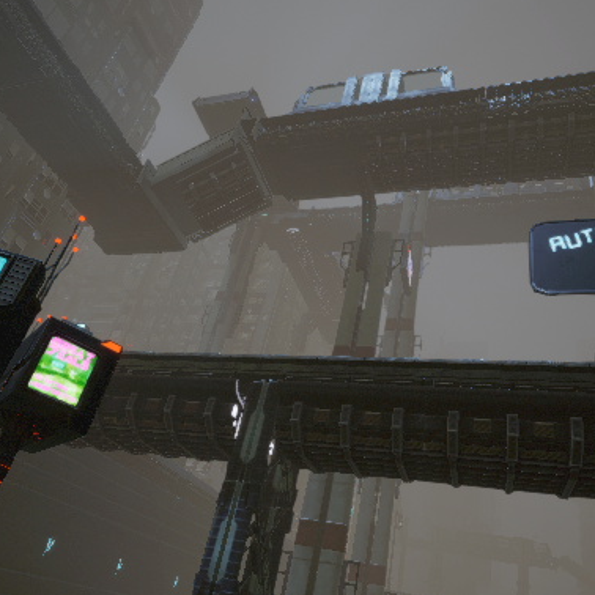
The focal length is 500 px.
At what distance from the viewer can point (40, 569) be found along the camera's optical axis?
21980mm

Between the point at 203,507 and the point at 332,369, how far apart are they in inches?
1057

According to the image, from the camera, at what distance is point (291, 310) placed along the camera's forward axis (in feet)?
251

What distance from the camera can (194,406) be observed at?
46.9 feet

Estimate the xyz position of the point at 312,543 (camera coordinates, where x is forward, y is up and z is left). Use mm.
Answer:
(20461, -10578, -648)

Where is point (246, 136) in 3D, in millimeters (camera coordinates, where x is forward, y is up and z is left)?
(30802, 9188, 2904)

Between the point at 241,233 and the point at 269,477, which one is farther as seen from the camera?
the point at 241,233

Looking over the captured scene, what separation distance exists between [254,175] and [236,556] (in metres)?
24.6

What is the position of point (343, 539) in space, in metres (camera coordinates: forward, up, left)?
(20.34, -10.33, -1.99)

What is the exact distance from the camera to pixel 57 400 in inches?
286

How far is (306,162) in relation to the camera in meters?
30.1

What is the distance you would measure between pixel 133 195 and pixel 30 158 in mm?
10199

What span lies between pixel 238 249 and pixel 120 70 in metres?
17.1

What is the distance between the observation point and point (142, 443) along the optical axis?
1542 centimetres

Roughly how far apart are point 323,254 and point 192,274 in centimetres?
3028

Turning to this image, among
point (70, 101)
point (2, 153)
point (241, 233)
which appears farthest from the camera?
point (241, 233)

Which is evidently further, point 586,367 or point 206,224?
point 206,224

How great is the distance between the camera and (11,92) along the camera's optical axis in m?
26.9

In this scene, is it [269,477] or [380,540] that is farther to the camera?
[380,540]

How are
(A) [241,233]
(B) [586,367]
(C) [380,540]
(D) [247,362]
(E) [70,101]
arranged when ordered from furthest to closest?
(A) [241,233] → (C) [380,540] → (E) [70,101] → (D) [247,362] → (B) [586,367]

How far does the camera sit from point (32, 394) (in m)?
7.10

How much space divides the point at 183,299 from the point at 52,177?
40.7 m

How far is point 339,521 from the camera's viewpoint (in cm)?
2073
